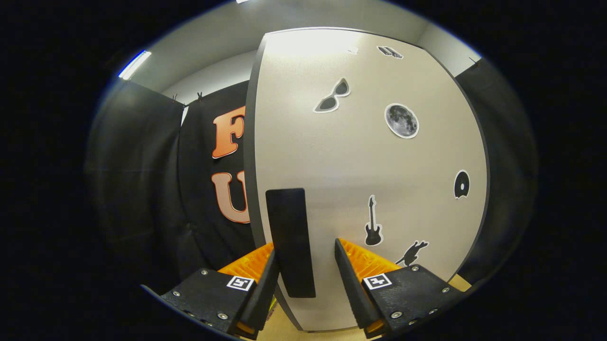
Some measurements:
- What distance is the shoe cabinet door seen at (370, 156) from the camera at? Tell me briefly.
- Maybe 0.15 m.
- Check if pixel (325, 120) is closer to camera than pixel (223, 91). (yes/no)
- yes
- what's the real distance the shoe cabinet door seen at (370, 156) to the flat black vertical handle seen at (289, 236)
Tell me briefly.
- Estimated: 0.12 m.
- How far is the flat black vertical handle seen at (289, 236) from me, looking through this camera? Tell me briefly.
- 0.12 m.
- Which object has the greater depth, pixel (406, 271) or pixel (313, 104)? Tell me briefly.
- The more distant is pixel (313, 104).
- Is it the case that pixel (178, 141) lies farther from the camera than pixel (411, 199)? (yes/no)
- yes
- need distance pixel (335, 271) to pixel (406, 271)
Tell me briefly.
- Somewhere around 0.11 m.
